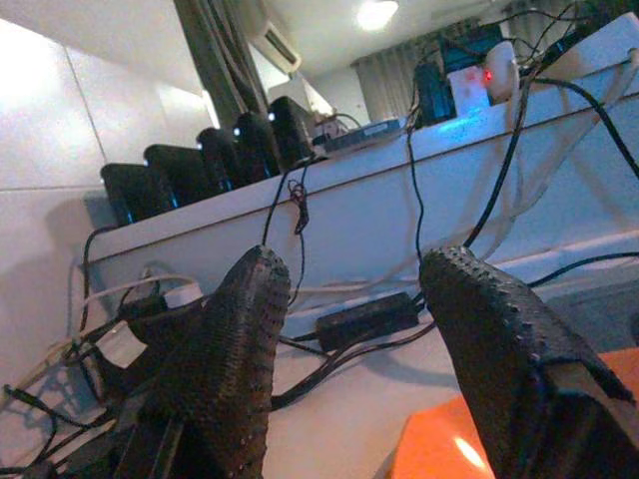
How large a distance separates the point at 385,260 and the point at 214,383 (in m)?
0.504

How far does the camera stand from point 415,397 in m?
0.373

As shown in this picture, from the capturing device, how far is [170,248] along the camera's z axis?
63.1 cm

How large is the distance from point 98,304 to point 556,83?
69.9 centimetres

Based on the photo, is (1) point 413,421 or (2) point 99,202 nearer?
(1) point 413,421

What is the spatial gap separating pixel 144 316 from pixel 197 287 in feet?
0.254

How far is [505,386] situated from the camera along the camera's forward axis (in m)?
0.067

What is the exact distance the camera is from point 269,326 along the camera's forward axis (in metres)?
0.085

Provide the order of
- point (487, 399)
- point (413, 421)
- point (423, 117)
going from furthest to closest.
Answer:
point (423, 117) → point (413, 421) → point (487, 399)

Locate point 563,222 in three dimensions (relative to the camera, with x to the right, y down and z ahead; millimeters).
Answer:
(309, -25, 516)

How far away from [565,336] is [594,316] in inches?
16.97

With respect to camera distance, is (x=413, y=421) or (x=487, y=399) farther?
(x=413, y=421)

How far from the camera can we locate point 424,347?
45.9cm

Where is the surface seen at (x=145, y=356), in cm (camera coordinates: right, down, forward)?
(-22.4, 14.6, 50.9)

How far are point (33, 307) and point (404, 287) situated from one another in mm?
515

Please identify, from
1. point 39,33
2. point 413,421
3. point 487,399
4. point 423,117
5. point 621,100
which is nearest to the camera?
point 487,399

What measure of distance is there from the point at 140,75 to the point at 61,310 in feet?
2.106

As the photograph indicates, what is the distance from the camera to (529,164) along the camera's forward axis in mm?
504

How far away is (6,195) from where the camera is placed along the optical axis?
56.8 centimetres

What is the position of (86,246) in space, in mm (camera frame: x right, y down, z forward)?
(-360, 9, 613)

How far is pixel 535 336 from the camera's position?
2.53 inches

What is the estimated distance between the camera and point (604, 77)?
44.7 cm

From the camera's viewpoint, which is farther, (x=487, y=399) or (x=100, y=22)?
(x=100, y=22)
